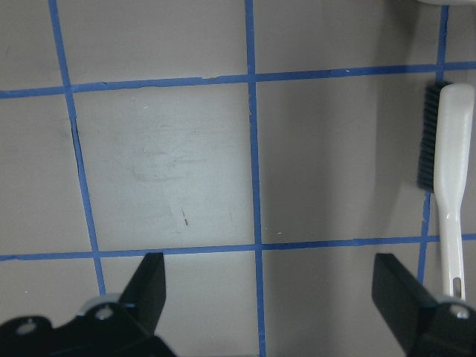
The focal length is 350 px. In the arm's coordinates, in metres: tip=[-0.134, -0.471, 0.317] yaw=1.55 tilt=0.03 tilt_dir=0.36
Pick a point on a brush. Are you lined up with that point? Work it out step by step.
Brush: pixel (446, 186)
Where the gripper would land: (254, 150)
Gap right in the image: about 0.230 m
Gap up in the image: about -0.038 m
Image right, in the arm's axes = (cos(yaw), sin(yaw)) = (cos(1.55), sin(1.55)) = (0.021, 1.000)
Image up, in the arm's axes = (-sin(yaw), cos(yaw)) = (-1.000, 0.021)
Move = gap right * image right + gap up * image up = 0.230 * (0.021, 1.000) + (-0.038) * (-1.000, 0.021) = (0.043, 0.229) m
Goal = tip + move = (-0.134, -0.471) + (0.043, 0.229) = (-0.091, -0.242) m
Distance to move = sqrt(0.043^2 + 0.229^2) = 0.233 m
Lined up (within 0.02 m)? 0.233 >= 0.02, so no
